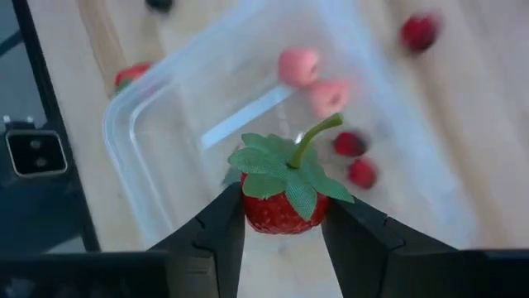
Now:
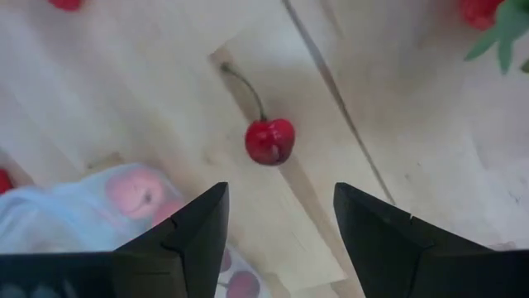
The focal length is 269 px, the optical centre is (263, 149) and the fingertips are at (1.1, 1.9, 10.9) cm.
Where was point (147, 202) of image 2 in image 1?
[312, 72]
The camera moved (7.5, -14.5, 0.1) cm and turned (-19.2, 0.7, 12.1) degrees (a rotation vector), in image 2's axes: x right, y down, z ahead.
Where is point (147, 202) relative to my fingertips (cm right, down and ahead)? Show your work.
In image 1: (312, 72)
Lens distortion: small
Corrected for the turn = (312, 72) rotated by (19.2, -0.7, -12.1) degrees = (286, -50)
Parallax in y = -50 − 202 = -252 px
Pixels from centre = -50 − 149 = -199 px
Depth = (focal length × move down − pixels from centre × move ahead) / parallax = (269 × (-14.5) − (-199) × 0.1) / (-252) = (-3900.5 − (-19.9)) / (-252) = -3880.6 / (-252) = 15.4 cm
Right of the camera = (x − centre x) × depth / focal length = (147 − 263) × 15.4 / 269 = -6.6 cm
Down from the camera = (y − centre y) × depth / focal length = (202 − 149) × 15.4 / 269 = 3.0 cm
Offset = (right, down, depth) − fingertips = (-6.6, 3.0, 15.4) − (1.1, 1.9, 10.9) = (-7.7, 1.1, 4.5) cm
Would the fingertips close on that exact spot? no
